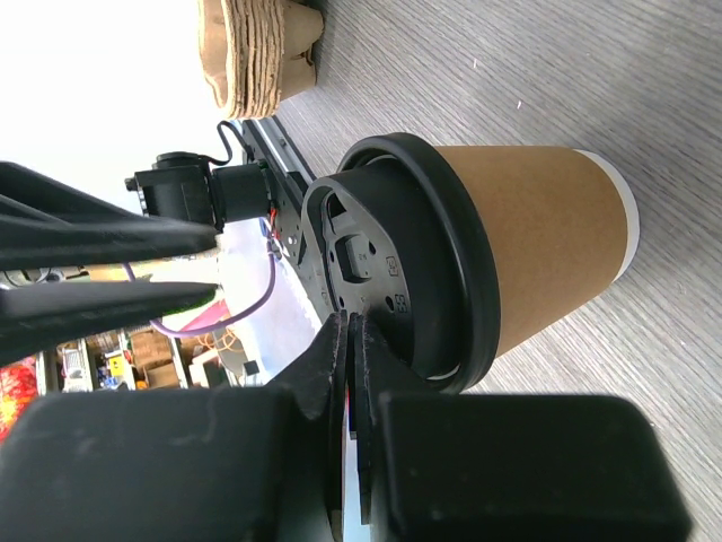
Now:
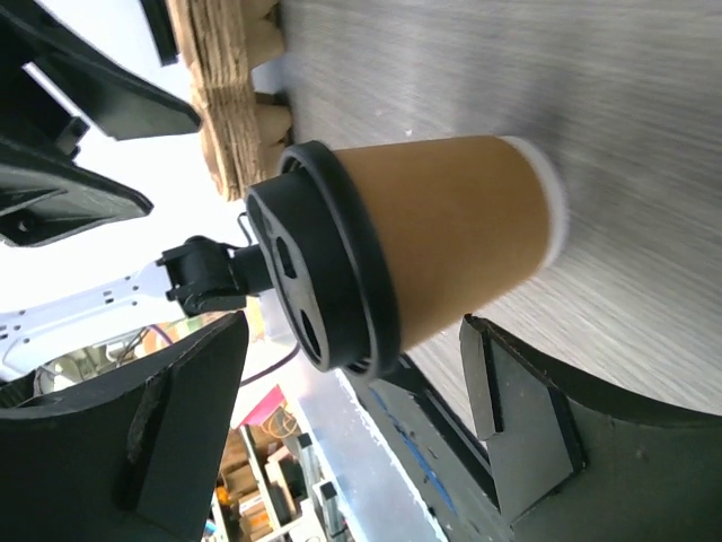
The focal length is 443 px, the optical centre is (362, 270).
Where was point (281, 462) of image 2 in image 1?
[206, 364]
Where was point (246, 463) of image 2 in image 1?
[170, 361]
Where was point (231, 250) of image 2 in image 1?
[212, 165]
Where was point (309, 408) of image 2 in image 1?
[263, 339]
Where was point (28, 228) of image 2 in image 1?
moved
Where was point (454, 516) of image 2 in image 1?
hidden
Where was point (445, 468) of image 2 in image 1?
hidden
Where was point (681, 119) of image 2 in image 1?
out of view
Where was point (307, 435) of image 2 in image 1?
[254, 362]
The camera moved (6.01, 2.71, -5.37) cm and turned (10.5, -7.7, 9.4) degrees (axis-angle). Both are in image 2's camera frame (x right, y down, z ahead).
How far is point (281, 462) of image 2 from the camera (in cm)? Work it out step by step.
In image 1: (206, 364)
Lens distortion: small
With the camera's turn undone = (206, 364) rotated by (-10.5, 7.7, -9.4) degrees = (287, 469)
Shift in y = 469 - 462 = 7 px, too small to triangulate
Depth ~ 370.6 cm
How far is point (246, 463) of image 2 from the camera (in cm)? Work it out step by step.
In image 1: (170, 361)
Lens distortion: small
With the camera's turn undone = (170, 361) rotated by (-10.5, 7.7, -9.4) degrees = (252, 470)
Shift in y = 470 - 463 = 7 px, too small to triangulate
Depth ~ 389.5 cm
